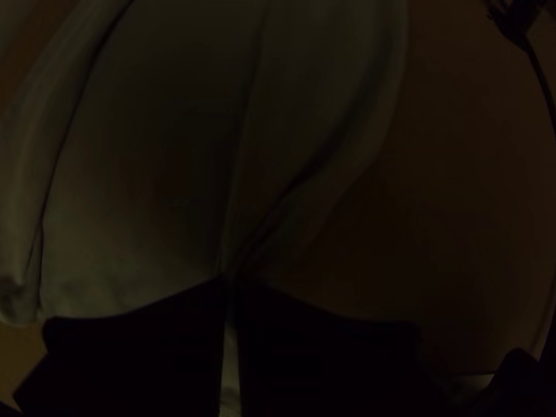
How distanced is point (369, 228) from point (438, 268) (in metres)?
0.045

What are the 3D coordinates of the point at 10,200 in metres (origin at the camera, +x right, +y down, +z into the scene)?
(-0.195, -0.007, 0.122)

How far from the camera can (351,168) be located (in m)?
0.121

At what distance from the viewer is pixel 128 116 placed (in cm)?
13.1

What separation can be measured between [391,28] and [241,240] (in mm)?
151

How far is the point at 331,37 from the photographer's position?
12.4 cm

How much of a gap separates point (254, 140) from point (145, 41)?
103mm

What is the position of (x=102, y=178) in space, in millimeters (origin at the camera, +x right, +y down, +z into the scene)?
(-99, -18, 128)

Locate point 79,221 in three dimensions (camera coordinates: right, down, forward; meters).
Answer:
(-0.121, 0.008, 0.131)

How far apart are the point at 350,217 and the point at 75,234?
0.521ft

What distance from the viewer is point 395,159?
5.29 inches

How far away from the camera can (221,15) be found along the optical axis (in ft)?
0.422

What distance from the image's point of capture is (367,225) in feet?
0.429

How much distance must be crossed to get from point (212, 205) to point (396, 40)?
14.3 centimetres

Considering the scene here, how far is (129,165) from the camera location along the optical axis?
13.1 centimetres

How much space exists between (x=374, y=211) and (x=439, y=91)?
91mm

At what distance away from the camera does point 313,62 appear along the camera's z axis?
123 mm

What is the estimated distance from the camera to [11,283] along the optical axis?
119 millimetres
